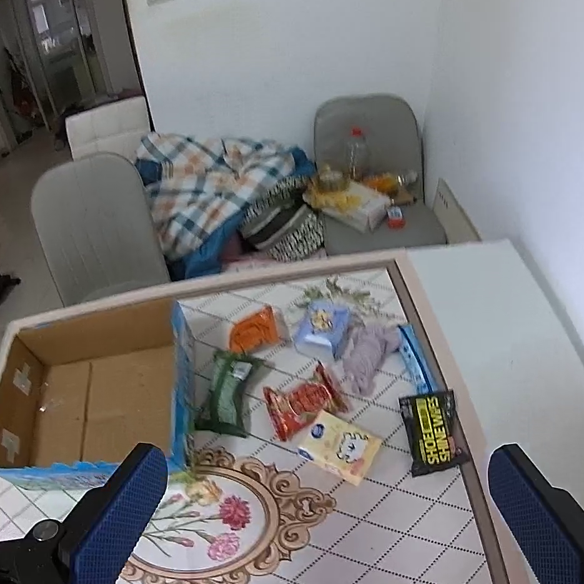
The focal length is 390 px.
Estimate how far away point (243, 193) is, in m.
1.123
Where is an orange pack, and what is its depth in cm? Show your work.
Location: (259, 330)
Endpoints: (228, 338), (277, 323)
Apparent size = sqrt((277 - 228)^2 + (338 - 323)^2) = 51 px
True size ≈ 8.1 cm
Depth = focal length * true size / apparent size = 390 * 8.1 / 51 = 61.9 cm
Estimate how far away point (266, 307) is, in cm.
63.5
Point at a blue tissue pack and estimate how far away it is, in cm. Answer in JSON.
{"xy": [321, 328], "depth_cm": 62.4}
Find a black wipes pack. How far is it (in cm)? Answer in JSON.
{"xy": [432, 432], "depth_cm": 52.5}
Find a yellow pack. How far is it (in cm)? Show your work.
Location: (340, 446)
Endpoints: (307, 428), (371, 464)
Apparent size = sqrt((371 - 307)^2 + (464 - 428)^2) = 73 px
True size ≈ 9.8 cm
Depth = focal length * true size / apparent size = 390 * 9.8 / 73 = 52.4 cm
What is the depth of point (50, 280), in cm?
178.1
